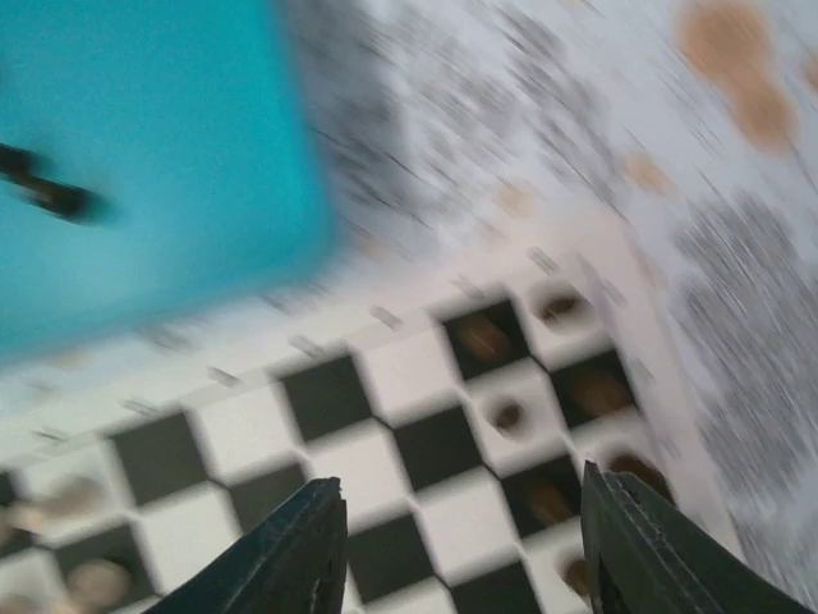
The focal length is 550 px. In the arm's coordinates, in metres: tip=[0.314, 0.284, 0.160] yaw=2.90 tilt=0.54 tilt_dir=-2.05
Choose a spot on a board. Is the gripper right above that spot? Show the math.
Board: at (486, 376)
Going straight down, the gripper lands at: (434, 415)
Offset right in the image: about 0.023 m
Offset up in the image: about 0.016 m
Image right, in the arm's axes = (cos(yaw), sin(yaw)) = (cos(2.90), sin(2.90)) = (-0.971, 0.239)
Image up, in the arm's axes = (-sin(yaw), cos(yaw)) = (-0.239, -0.971)
Move = offset right * image right + offset up * image up = 0.023 * (-0.971, 0.239) + 0.016 * (-0.239, -0.971) = (-0.026, -0.010) m
Goal = tip + move = (0.314, 0.284) + (-0.026, -0.010) = (0.288, 0.274) m
Distance to move = sqrt((-0.026)^2 + (-0.010)^2) = 0.028 m
Lined up (within 0.02 m)? 0.028 >= 0.02, so no
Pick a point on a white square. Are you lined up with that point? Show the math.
White square: at (188, 525)
Going straight down, the gripper lands at: (434, 415)
Offset right in the image: about -0.105 m
Offset up in the image: about -0.045 m
Image right, in the arm's axes = (cos(yaw), sin(yaw)) = (cos(2.90), sin(2.90)) = (-0.971, 0.239)
Image up, in the arm's axes = (-sin(yaw), cos(yaw)) = (-0.239, -0.971)
Move = offset right * image right + offset up * image up = -0.105 * (-0.971, 0.239) + (-0.045) * (-0.239, -0.971) = (0.113, 0.019) m
Goal = tip + move = (0.314, 0.284) + (0.113, 0.019) = (0.427, 0.303) m
Distance to move = sqrt(0.113^2 + 0.019^2) = 0.115 m
Lined up (within 0.02 m)? 0.115 >= 0.02, so no
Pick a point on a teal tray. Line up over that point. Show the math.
Teal tray: at (139, 88)
Going straight down, the gripper lands at: (434, 415)
Offset right in the image: about -0.127 m
Offset up in the image: about 0.143 m
Image right, in the arm's axes = (cos(yaw), sin(yaw)) = (cos(2.90), sin(2.90)) = (-0.971, 0.239)
Image up, in the arm's axes = (-sin(yaw), cos(yaw)) = (-0.239, -0.971)
Move = offset right * image right + offset up * image up = -0.127 * (-0.971, 0.239) + 0.143 * (-0.239, -0.971) = (0.089, -0.169) m
Goal = tip + move = (0.314, 0.284) + (0.089, -0.169) = (0.403, 0.115) m
Distance to move = sqrt(0.089^2 + (-0.169)^2) = 0.191 m
Lined up already (within 0.02 m)? 0.191 >= 0.02, so no
